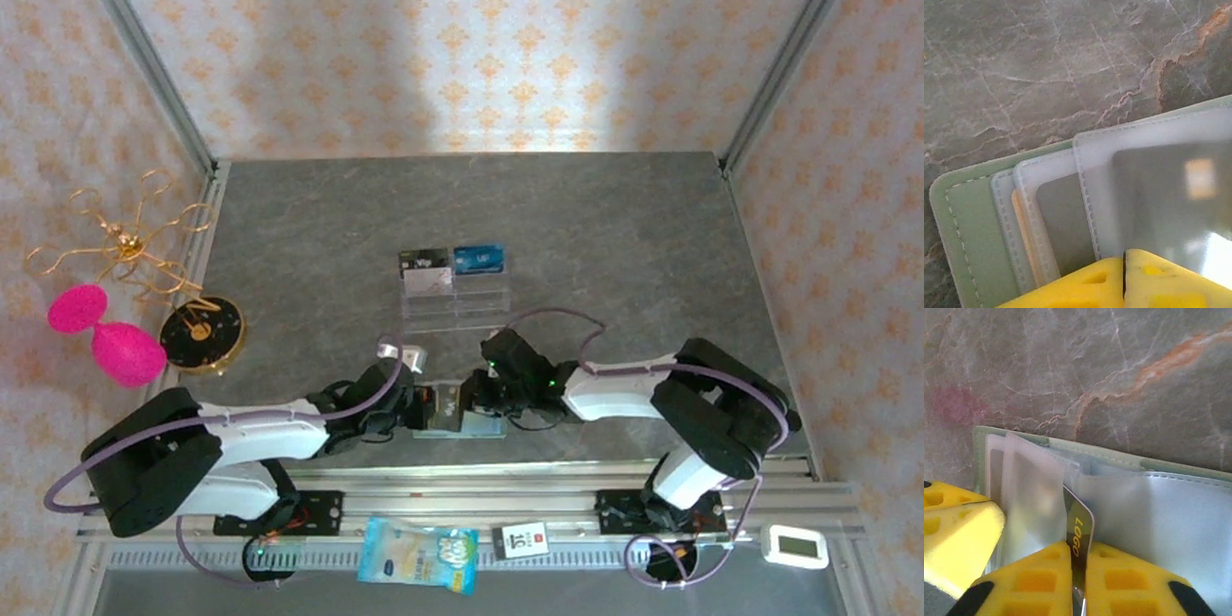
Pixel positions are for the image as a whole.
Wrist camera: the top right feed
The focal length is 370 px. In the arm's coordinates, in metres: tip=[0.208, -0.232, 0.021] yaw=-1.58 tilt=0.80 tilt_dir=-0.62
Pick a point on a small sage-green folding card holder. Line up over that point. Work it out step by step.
Small sage-green folding card holder: at (960, 224)
Spot straight below the gripper: (1107, 264)
Error right in the picture ≈ -0.039 m
Error up in the picture ≈ 0.013 m
Picture right, in the arm's axes = (cos(yaw), sin(yaw)) = (cos(-1.58), sin(-1.58)) = (-0.009, -1.000)
Picture up, in the arm's axes = (-sin(yaw), cos(yaw)) = (1.000, -0.009)
Move = error right × picture right + error up × picture up = -0.039 × (-0.009, -1.000) + 0.013 × (1.000, -0.009) = (0.013, 0.039) m
New position = tip + move = (0.208, -0.232) + (0.013, 0.039) = (0.221, -0.193) m
Length of the move = √(0.013² + 0.039²) = 0.041 m
Lined up to begin with (within 0.02 m)? 0.041 ≥ 0.02, so no
